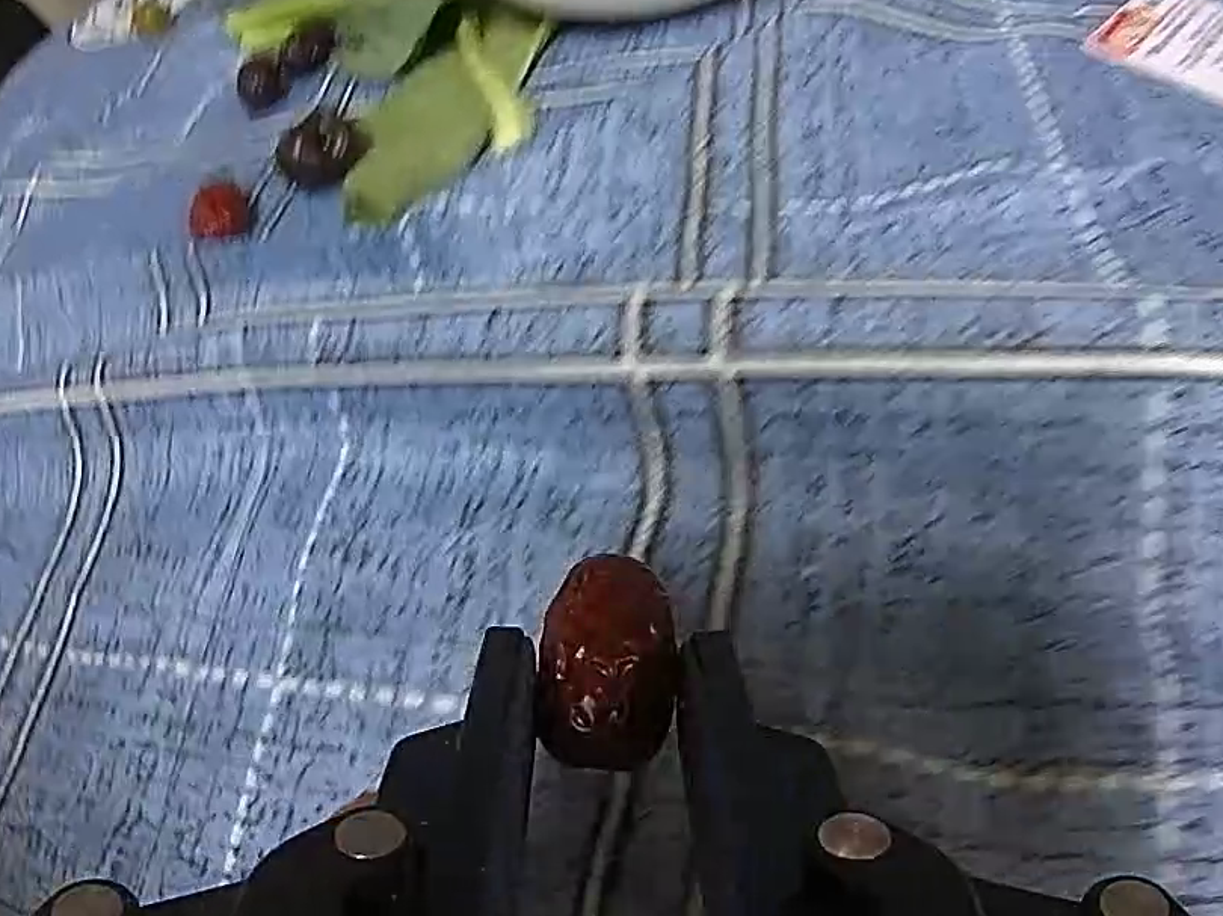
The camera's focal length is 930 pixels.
Q1. Which side of the red strawberry seen at [221, 209], right or left in the camera view, faces away from the dark red date?
A1. Left

Q2. If the camera had to dodge the red strawberry seen at [221, 209], which way should it dodge, left or right?
A2. Right

Q3. First claim: the dark red date is nearer the camera than the red strawberry seen at [221, 209]. Second claim: the red strawberry seen at [221, 209] is nearer the camera than the dark red date. Which is true, the second claim or the first claim?
A3. The first claim

Q4. Suppose both were swapped for identical balls at the same spots. Which ball would appear larger, the red strawberry seen at [221, 209] or the dark red date?
A4. The dark red date

